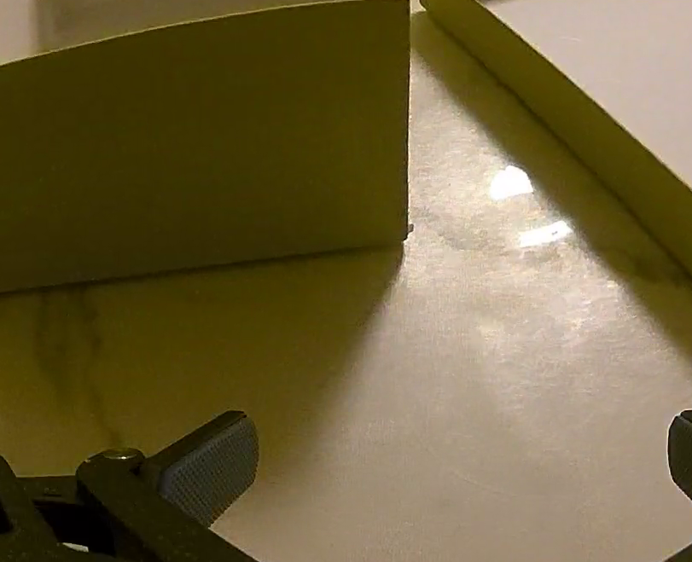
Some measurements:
Operator: Which sits closer to the camera, the surface at x=247, y=139 or the surface at x=185, y=310, in this frame?
Options: the surface at x=247, y=139 | the surface at x=185, y=310
Robot: the surface at x=247, y=139
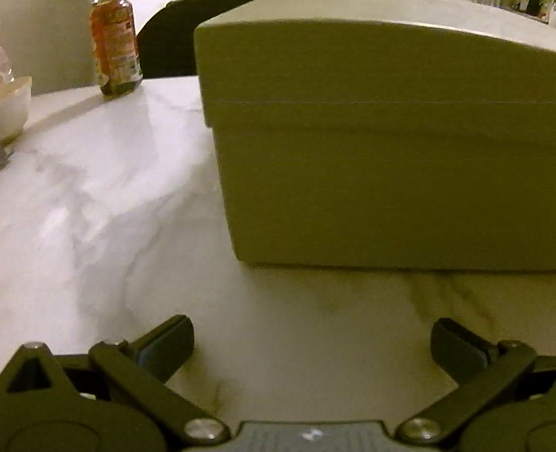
Operator: Which sits closer to the camera, the surface at x=376, y=25 or the surface at x=514, y=280, in this frame?
Options: the surface at x=514, y=280 | the surface at x=376, y=25
Robot: the surface at x=376, y=25
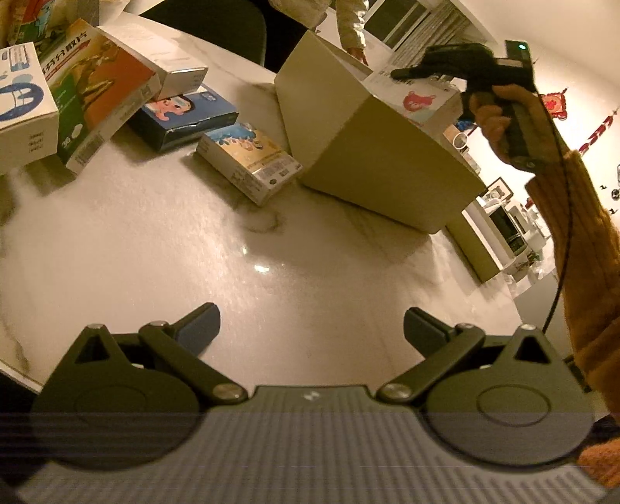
Operator: Which sits closer to the camera, the surface at x=504, y=288 or the surface at x=494, y=233, in this frame?
Options: the surface at x=504, y=288 | the surface at x=494, y=233
Robot: the surface at x=504, y=288
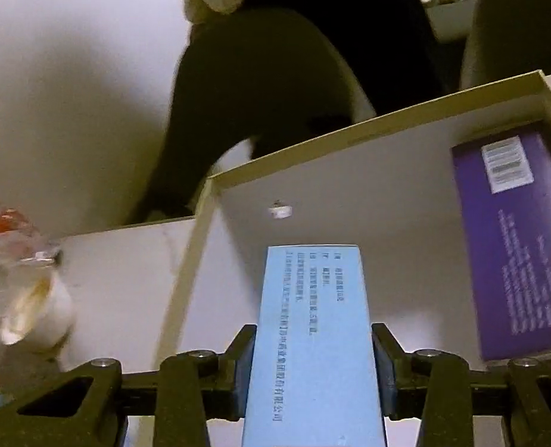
Operator: Which sits closer to the camera, the surface at x=507, y=63 or the surface at x=487, y=147, in this frame?
Options: the surface at x=487, y=147 | the surface at x=507, y=63
Robot: the surface at x=487, y=147
